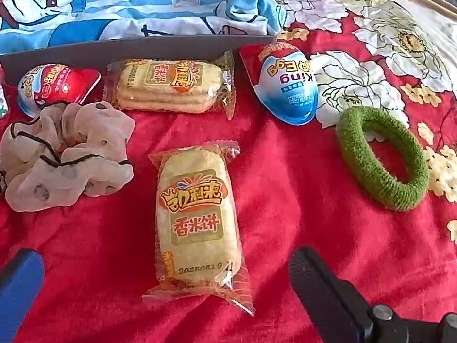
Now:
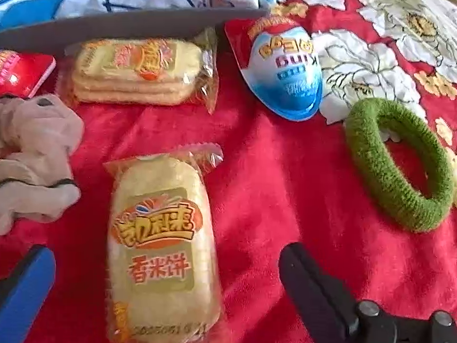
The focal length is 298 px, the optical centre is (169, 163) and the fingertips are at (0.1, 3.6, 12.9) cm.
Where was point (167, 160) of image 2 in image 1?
[199, 151]
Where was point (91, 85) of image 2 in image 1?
[135, 95]
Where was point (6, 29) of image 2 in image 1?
[55, 46]
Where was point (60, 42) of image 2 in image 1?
[104, 59]
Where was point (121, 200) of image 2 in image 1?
[165, 179]
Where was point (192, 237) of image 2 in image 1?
[220, 202]
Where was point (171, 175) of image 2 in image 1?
[203, 161]
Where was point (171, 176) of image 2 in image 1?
[203, 161]
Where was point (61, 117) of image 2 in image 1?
[118, 117]
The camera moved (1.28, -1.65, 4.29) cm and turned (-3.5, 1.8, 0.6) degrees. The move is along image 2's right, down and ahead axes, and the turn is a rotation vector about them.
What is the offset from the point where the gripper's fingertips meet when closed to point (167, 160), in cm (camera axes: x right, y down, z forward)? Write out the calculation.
In image 1: (199, 151)
Lens distortion: small
Without the rotation = (199, 151) rotated by (3.5, -1.8, -0.6) degrees = (189, 132)
Disparity in y = 132 − 160 = -28 px
Pixels from centre = 132 − 163 = -31 px
Depth = (focal length × move down − pixels from centre × move ahead) ÷ disparity = (298 × (-1.65) − (-31) × 4.29) ÷ (-28) = (-491.7 − (-132.99)) ÷ (-28) = -358.71 ÷ (-28) = 12.8 cm
Right of the camera = (x − centre x) × depth ÷ focal length = (167 − 169) × 12.8 ÷ 298 = -0.1 cm
Down from the camera = (y − centre y) × depth ÷ focal length = (160 − 163) × 12.8 ÷ 298 = -0.1 cm
From the fingertips = (right, down, depth) − fingertips = (-0.1, -0.1, 12.8) − (0.1, 3.6, 12.9) = (-0.2, -3.7, -0.1) cm
Is that point where the fingertips would close? no
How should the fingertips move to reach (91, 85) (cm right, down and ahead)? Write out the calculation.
In image 1: (135, 95)
Lens distortion: too large to triangulate
Estimated depth ≈ 16.7 cm
Right of the camera ≈ -4.6 cm
Down from the camera ≈ -4.6 cm
From the fingertips = (right, down, depth) − fingertips = (-4.6, -4.6, 16.7) − (0.1, 3.6, 12.9) = (-4.7, -8.2, 3.8) cm
Is that point where the fingertips would close? no
